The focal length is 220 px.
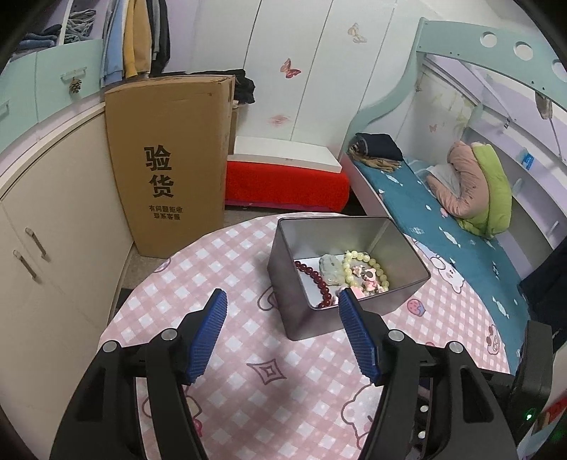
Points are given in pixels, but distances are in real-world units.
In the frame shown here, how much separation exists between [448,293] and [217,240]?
0.35m

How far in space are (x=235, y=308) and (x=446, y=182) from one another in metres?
1.59

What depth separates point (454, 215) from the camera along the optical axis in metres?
1.10

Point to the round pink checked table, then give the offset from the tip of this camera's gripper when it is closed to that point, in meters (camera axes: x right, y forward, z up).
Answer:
[226, 269], offset (-0.063, 0.102, 0.000)

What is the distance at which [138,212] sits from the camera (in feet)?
2.63

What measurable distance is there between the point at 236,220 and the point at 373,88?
129.3 centimetres

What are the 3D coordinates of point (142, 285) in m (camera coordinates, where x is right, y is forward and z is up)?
(-0.150, 0.192, -0.050)

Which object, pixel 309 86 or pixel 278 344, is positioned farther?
pixel 309 86

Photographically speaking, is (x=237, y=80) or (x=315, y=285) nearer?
(x=315, y=285)

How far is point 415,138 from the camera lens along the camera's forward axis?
1434 millimetres

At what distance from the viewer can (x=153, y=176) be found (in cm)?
69.9

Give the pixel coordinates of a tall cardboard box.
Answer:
(170,159)

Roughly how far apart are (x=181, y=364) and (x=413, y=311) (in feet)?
0.89

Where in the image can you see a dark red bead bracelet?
(315, 276)

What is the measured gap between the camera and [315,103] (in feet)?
4.05

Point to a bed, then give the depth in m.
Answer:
(443,226), 1.010 m

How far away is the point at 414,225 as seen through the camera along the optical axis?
926 mm

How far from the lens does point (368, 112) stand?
1.27 metres

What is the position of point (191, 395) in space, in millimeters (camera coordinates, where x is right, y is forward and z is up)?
(-77, 133, -130)

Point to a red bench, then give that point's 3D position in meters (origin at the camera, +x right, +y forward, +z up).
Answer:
[284, 180], at (-0.004, 1.221, 0.321)

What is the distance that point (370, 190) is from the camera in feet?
3.77

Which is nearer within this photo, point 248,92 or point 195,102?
point 195,102

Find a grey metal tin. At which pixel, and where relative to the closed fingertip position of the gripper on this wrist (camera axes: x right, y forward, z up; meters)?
(294, 311), offset (0.008, 0.038, -0.025)
